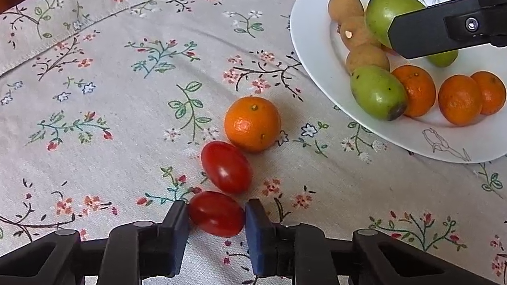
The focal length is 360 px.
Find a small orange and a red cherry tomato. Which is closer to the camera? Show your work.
Small orange: pixel (252, 124), depth ≈ 18.3 cm
Red cherry tomato: pixel (216, 213), depth ≈ 15.6 cm
Comparison: 15.6 < 18.3
Closer to the camera: red cherry tomato
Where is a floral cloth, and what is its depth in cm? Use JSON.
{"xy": [76, 98], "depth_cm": 22.4}
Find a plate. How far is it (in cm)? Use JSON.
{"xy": [473, 146], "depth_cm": 18.1}
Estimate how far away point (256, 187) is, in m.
0.184
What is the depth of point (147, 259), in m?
0.102
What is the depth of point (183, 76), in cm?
23.1
